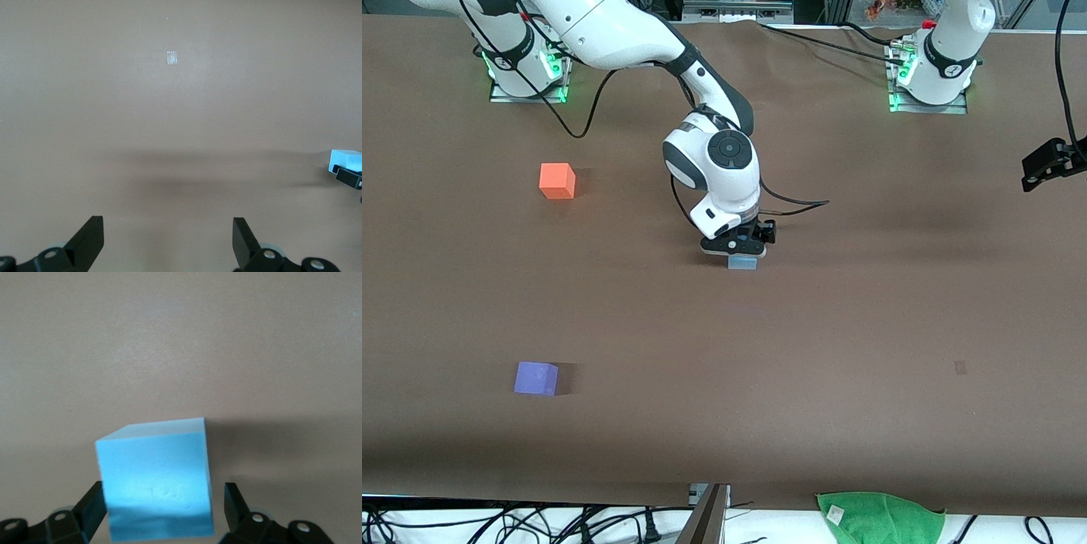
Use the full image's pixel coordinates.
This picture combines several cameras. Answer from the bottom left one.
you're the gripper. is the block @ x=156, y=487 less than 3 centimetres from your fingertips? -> No.
